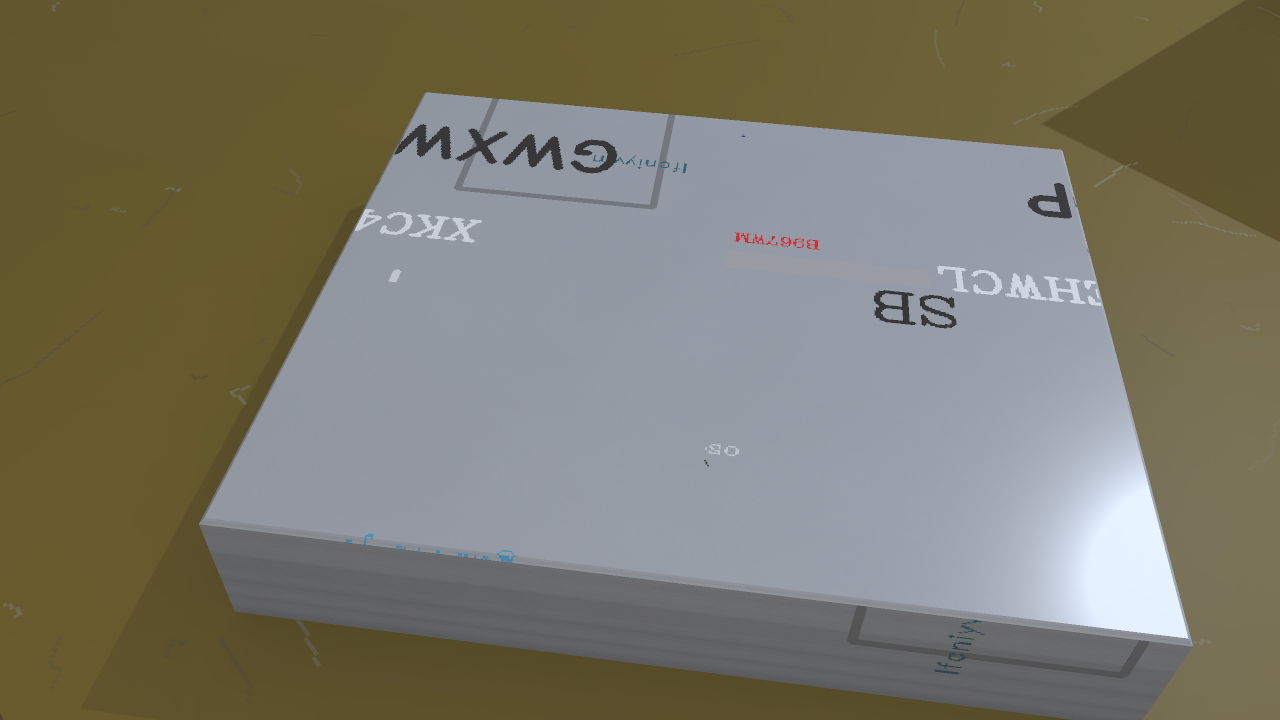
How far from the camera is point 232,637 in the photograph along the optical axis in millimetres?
192

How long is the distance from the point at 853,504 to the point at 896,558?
0.039 feet

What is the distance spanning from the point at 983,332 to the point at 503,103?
128 millimetres

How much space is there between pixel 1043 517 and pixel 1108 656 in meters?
0.02

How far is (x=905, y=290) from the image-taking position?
223 millimetres

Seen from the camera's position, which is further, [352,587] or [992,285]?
[992,285]

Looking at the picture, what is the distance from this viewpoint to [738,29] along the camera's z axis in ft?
1.17

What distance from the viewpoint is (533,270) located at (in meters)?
0.23

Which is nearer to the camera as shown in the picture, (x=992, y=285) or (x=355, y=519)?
(x=355, y=519)

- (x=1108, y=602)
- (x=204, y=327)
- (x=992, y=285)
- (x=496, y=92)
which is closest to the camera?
(x=1108, y=602)

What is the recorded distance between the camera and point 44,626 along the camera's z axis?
0.19 metres

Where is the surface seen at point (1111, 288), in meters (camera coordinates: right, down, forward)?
(0.114, -0.017, 0.267)

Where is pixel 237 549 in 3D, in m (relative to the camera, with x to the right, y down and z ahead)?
(-0.066, 0.031, 0.181)

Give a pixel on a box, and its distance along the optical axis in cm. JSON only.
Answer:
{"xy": [717, 415], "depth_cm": 19.7}

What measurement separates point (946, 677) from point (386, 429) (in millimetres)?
103

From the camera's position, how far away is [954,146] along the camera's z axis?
26.1cm

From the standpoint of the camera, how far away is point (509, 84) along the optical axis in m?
0.33

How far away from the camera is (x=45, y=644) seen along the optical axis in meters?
0.19
